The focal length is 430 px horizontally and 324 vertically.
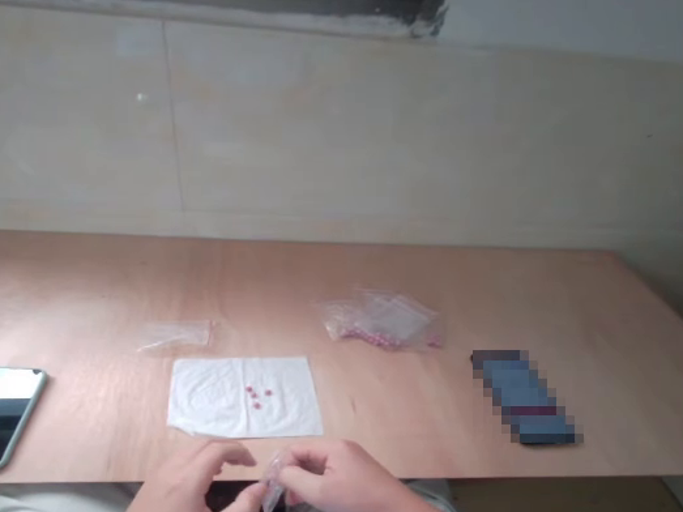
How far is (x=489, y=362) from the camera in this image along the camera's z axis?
0.570 meters

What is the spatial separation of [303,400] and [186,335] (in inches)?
7.61

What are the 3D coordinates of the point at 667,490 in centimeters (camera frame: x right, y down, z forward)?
(79.2, 75.4, 103.0)

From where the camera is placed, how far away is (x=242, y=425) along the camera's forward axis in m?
0.427

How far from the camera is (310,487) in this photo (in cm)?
27.9

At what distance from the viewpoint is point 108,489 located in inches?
13.57

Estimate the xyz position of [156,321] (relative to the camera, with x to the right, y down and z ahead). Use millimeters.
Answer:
(-255, 114, 547)

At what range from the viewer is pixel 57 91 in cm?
56.6

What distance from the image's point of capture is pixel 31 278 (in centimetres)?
58.1

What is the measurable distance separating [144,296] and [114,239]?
7.23 inches

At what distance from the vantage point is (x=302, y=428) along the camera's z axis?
441mm

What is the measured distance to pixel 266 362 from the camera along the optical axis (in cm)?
51.5

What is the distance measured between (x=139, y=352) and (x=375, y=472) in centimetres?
34.5

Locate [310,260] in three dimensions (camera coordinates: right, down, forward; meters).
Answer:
(-0.056, 0.011, 0.753)

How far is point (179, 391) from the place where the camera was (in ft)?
1.477

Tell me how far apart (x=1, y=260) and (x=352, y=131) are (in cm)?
57.5

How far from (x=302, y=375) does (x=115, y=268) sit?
0.377 metres

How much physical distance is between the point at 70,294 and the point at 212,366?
267 millimetres
